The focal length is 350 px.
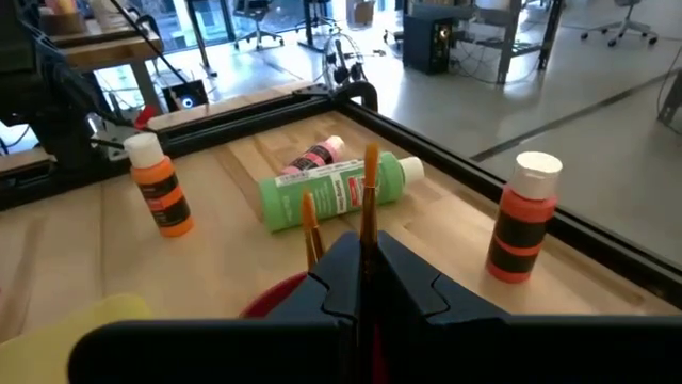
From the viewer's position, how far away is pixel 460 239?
1.007ft

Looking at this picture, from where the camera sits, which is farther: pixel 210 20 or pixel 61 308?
pixel 210 20

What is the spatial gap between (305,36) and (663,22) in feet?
13.17

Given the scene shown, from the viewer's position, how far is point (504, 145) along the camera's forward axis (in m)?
2.09

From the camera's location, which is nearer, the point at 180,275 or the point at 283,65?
the point at 180,275

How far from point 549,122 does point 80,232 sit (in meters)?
2.62

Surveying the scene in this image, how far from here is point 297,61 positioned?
3.83 metres

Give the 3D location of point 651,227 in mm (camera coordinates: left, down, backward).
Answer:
(-1336, 166, -1465)

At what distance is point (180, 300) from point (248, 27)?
4.78 meters

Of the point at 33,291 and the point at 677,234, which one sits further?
the point at 677,234

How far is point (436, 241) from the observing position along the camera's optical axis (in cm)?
30.7

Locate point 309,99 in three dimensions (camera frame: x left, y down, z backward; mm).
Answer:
(49, -149, -581)

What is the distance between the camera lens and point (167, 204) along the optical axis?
0.32 meters

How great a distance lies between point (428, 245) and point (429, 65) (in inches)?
125.69

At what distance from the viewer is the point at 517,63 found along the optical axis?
128.42 inches

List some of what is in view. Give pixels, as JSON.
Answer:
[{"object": "thin brush", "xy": [371, 203]}]

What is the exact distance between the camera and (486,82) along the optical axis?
2978mm

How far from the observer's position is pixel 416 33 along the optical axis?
10.412ft
